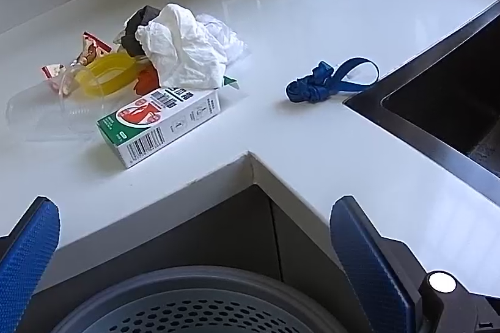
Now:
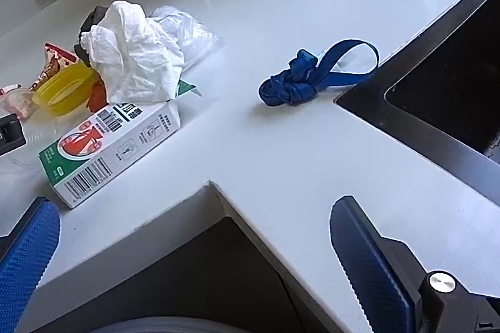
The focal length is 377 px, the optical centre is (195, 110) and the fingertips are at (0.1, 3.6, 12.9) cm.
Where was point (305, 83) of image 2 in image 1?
[323, 87]
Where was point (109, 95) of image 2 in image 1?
[162, 80]
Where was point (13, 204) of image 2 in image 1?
[62, 166]
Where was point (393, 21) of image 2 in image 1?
[390, 48]
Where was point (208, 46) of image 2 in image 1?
[240, 51]
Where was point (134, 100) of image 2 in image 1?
[185, 86]
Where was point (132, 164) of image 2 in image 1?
[182, 135]
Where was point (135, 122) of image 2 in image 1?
[188, 102]
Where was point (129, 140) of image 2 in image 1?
[182, 116]
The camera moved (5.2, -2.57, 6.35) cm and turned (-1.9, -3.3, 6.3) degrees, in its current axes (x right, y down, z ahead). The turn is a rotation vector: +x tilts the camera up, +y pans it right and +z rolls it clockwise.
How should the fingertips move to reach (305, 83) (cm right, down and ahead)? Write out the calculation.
In image 1: (323, 87)
Lens distortion: too large to triangulate
Depth by eye ≈ 23.9 cm
Right of the camera ≈ 7.2 cm
Down from the camera ≈ -1.7 cm
Offset = (right, down, depth) - fingertips = (7.2, -1.7, 23.9) - (0.1, 3.6, 12.9) = (7.1, -5.3, 11.0) cm
Would the fingertips close on that exact spot? no
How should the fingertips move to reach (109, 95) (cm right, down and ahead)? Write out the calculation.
In image 1: (162, 80)
Lens distortion: small
Without the rotation = (162, 80) rotated by (1.9, 3.3, -6.3) degrees = (180, 70)
Parallax in x = 180 - 109 = 71 px
Pixels from centre = 180 - 195 = -15 px
Depth = (focal length * move right - pixels from centre * move ahead) / parallax = (377 * 5.2 - (-15) * 6.35) / 71 = (1960.4 - (-95.25)) / 71 = 2055.65 / 71 = 29.0 cm
Right of the camera = (x - centre x) * depth / focal length = (109 - 195) * 29.0 / 377 = -6.6 cm
Down from the camera = (y - centre y) * depth / focal length = (95 - 110) * 29.0 / 377 = -1.2 cm
Offset = (right, down, depth) - fingertips = (-6.6, -1.2, 29.0) - (0.1, 3.6, 12.9) = (-6.7, -4.8, 16.1) cm
Would the fingertips close on that exact spot? no
